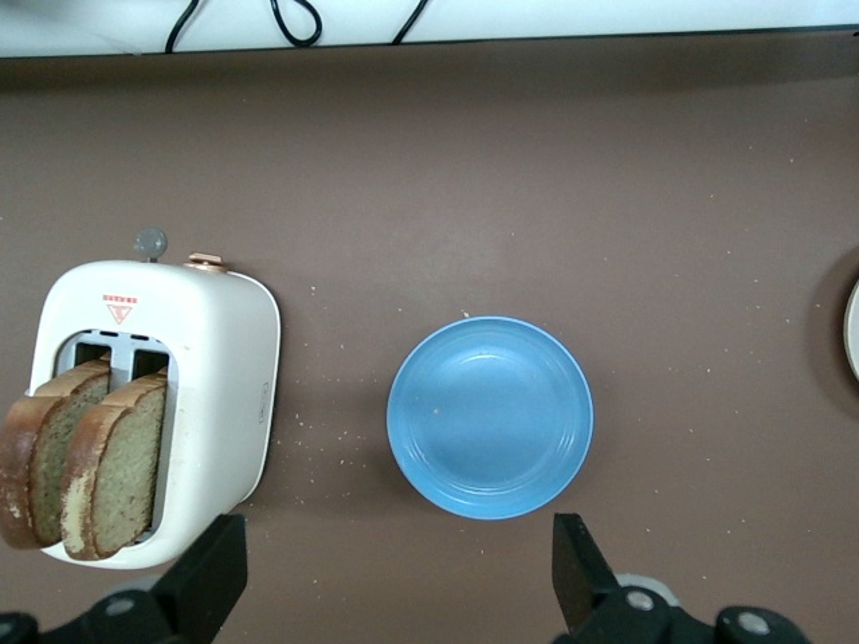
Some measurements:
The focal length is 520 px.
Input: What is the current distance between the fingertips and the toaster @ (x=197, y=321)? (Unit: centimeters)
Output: around 26.1 centimeters
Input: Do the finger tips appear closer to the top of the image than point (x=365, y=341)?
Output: no
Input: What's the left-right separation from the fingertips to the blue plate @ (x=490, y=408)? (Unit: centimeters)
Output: 6.6 centimeters to the right
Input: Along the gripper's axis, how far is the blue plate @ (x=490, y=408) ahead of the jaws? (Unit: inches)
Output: around 13.8 inches
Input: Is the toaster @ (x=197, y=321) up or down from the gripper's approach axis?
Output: up
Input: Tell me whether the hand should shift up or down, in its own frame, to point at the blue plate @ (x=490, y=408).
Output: down
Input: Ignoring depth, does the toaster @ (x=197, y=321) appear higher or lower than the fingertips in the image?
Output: higher
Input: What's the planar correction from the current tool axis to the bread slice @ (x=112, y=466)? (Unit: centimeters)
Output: 18.5 centimeters to the left, then 3.4 centimeters down
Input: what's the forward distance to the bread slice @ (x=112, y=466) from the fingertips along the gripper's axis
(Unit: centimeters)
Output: around 14.5 centimeters
